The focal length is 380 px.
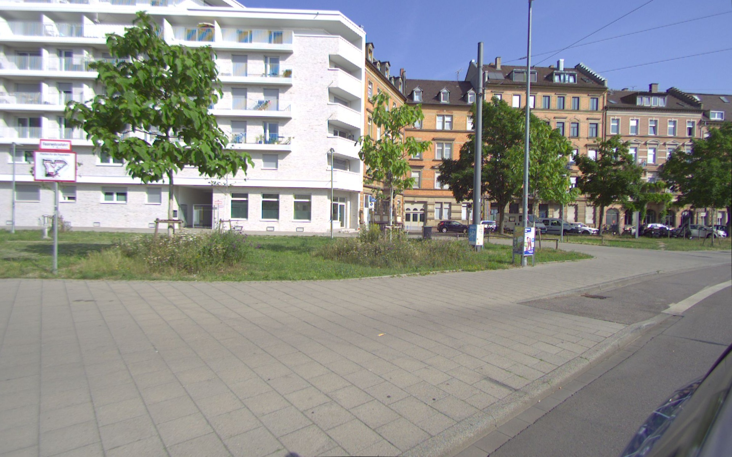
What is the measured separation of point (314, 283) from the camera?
7.43m

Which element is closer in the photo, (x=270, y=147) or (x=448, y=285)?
(x=448, y=285)

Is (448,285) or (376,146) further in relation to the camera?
(376,146)

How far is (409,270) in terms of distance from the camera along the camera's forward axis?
9531 millimetres

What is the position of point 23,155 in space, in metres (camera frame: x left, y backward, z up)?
(29.04, -32.55, 5.64)

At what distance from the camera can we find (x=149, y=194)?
1307 inches

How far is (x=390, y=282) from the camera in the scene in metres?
7.96

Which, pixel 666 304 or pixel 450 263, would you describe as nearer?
pixel 666 304

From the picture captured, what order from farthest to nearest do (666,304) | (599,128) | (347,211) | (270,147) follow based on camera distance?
(599,128), (347,211), (270,147), (666,304)

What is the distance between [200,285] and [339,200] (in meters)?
29.0

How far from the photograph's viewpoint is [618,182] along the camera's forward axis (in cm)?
3243

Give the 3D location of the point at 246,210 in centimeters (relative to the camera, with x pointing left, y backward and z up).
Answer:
(1014, -3343, 117)

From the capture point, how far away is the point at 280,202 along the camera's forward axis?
3328cm

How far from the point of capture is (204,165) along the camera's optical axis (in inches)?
388

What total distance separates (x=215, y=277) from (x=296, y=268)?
91.6 inches

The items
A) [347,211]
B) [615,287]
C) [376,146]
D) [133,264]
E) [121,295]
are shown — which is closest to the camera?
[121,295]

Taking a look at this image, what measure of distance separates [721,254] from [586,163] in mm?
15256

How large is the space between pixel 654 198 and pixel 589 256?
42.8 metres

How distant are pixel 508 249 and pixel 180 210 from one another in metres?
29.0

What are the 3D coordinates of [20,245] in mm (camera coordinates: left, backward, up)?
(11905, -13231, -717)

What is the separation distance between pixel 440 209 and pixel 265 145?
25230mm

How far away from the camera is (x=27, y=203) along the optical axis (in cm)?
3287

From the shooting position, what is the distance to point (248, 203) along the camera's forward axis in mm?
33174
